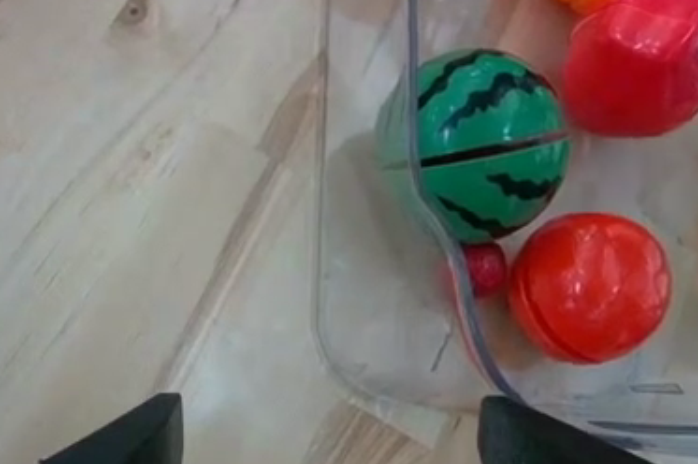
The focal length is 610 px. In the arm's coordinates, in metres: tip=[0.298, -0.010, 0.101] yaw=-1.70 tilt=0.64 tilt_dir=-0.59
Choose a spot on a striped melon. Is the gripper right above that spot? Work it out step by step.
Striped melon: pixel (481, 141)
Spot straight below the gripper: (215, 433)
Offset right in the picture ≈ 0.067 m
Offset up in the picture ≈ 0.085 m
Picture right, in the arm's axes = (cos(yaw), sin(yaw)) = (cos(-1.70), sin(-1.70)) = (-0.129, -0.992)
Picture up, in the arm's axes = (-sin(yaw), cos(yaw)) = (0.992, -0.129)
Move = offset right · picture right + offset up · picture up = 0.067 · (-0.129, -0.992) + 0.085 · (0.992, -0.129) = (0.076, -0.077) m
Goal = tip + move = (0.298, -0.010) + (0.076, -0.077) = (0.374, -0.087) m
Length of the move = √(0.076² + (-0.077)²) = 0.108 m
Lined up (within 0.02 m)? 0.108 ≥ 0.02, so no
